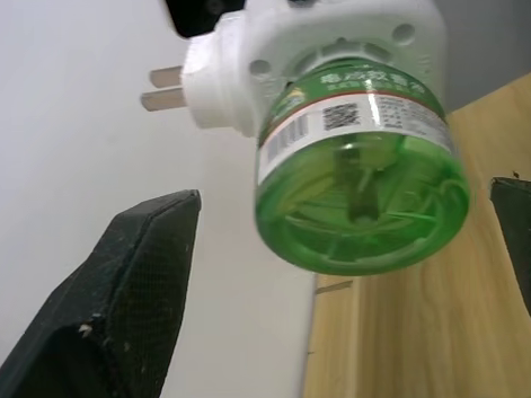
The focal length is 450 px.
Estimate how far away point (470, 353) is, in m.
0.342
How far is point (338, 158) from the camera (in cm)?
8.9
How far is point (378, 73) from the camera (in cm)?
10.2
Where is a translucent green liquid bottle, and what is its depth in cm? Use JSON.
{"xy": [336, 148], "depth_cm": 8.8}
